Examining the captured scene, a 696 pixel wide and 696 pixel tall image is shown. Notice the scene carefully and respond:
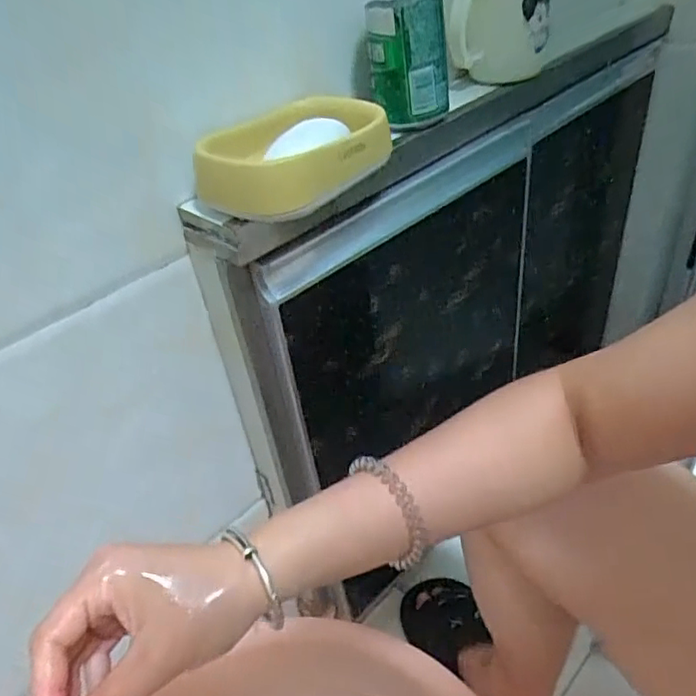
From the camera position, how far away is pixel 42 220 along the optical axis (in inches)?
15.55

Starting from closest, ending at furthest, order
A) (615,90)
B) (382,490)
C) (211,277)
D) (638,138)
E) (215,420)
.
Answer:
(382,490), (211,277), (215,420), (615,90), (638,138)

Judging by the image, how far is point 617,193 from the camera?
0.82 metres

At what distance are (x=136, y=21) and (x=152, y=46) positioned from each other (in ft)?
0.10

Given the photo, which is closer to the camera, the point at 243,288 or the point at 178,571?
the point at 178,571

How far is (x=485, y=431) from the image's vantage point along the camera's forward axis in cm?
36.5

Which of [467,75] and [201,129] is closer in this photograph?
[467,75]

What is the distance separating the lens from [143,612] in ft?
0.94

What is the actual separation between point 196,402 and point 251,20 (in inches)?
14.46

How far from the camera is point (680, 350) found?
11.69 inches

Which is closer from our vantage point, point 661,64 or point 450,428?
point 450,428

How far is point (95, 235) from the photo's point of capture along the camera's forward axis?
417mm

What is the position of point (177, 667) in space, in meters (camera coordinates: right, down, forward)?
(-0.081, 0.152, 0.283)

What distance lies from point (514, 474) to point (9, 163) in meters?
0.37

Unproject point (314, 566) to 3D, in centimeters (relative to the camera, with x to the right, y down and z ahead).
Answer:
(-1.8, 11.9, 32.3)

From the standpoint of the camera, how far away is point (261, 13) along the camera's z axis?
0.55m

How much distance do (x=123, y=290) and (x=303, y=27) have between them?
1.013 ft

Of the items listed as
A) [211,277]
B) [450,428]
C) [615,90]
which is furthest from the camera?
[615,90]

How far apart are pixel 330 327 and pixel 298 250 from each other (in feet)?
0.41

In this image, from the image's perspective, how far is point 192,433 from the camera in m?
0.56

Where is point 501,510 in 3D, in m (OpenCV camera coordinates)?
(0.091, 0.097, 0.354)

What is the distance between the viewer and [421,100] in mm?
496

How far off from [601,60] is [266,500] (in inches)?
24.58
